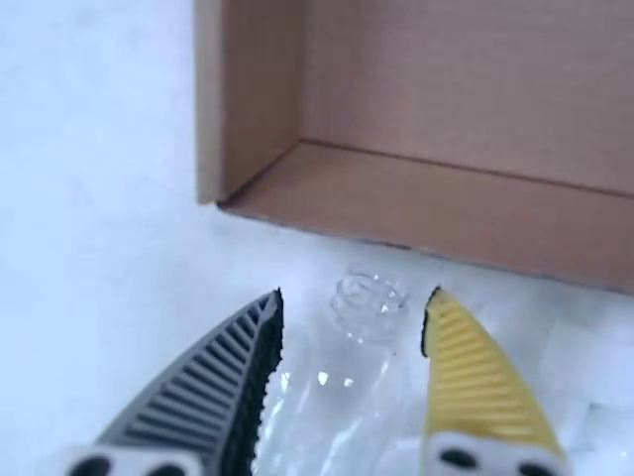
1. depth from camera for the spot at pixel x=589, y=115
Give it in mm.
111 millimetres.
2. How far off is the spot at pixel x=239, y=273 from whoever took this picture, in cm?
13.5 centimetres.
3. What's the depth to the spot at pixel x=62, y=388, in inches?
6.1 inches.
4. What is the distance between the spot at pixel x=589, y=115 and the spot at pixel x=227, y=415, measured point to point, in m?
0.109 metres.
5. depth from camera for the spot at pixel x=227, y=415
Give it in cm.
8.6 centimetres.
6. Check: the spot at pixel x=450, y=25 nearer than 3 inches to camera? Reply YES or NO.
NO.
